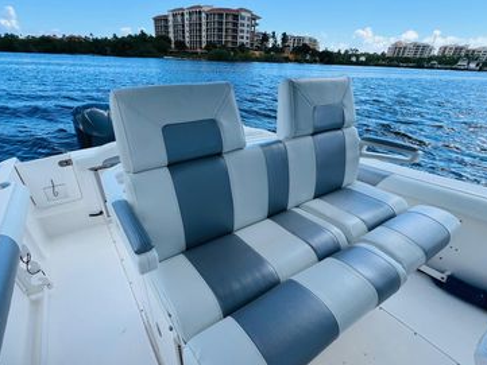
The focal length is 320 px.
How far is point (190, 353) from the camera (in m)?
1.024
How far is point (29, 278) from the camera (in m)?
1.684
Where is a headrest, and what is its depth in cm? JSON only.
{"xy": [174, 124], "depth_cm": 137.4}
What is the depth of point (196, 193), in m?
1.438
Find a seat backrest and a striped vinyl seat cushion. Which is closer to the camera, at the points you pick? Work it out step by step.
Seat backrest: pixel (180, 160), depth ≈ 141.0 cm
Striped vinyl seat cushion: pixel (308, 314), depth ≈ 113.8 cm
Comparison: 113.8 < 141.0
Closer: striped vinyl seat cushion
